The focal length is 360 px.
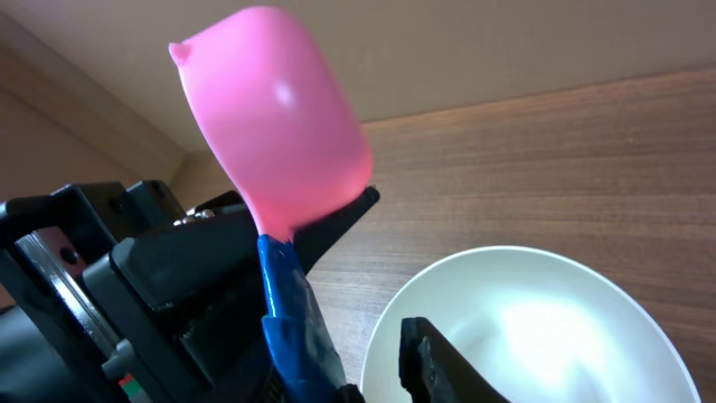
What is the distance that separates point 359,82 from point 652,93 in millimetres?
320

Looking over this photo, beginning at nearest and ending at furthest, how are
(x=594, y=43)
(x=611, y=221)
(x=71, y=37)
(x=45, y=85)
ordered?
(x=611, y=221) → (x=594, y=43) → (x=71, y=37) → (x=45, y=85)

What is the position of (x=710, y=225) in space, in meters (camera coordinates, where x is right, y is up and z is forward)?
(0.265, -0.018, 0.267)

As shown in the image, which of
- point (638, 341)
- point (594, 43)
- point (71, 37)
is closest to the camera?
point (638, 341)

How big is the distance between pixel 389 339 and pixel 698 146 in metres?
0.302

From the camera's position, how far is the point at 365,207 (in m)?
0.128

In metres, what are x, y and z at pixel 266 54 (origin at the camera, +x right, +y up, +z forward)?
(-0.022, 0.037, 0.092)

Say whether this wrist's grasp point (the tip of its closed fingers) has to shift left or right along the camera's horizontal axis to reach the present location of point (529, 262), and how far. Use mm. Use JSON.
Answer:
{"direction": "right", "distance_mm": 111}

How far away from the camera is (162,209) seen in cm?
14.7

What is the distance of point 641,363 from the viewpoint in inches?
7.36

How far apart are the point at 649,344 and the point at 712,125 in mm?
240

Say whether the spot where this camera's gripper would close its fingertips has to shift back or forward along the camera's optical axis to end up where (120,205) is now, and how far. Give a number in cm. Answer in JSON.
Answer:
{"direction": "forward", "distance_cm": 3.9}

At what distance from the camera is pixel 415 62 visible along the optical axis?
43.4 cm

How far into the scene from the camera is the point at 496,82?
1.386 feet

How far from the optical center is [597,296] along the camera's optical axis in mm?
201

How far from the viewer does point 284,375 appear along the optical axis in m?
0.073

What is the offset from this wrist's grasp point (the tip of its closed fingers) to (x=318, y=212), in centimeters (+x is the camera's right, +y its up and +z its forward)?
(-1.1, 3.1, 1.5)

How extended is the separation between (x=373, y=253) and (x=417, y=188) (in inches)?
3.72

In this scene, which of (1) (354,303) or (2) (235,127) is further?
(1) (354,303)

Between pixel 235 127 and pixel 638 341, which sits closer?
pixel 235 127

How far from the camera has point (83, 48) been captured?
0.621 meters

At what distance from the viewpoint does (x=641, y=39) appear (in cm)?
33.2

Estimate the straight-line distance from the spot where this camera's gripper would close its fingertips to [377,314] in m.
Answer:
0.292

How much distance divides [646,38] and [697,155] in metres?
0.117

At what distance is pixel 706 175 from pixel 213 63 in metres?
0.370

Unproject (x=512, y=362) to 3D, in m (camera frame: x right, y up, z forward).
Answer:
(0.111, -0.113, 0.252)
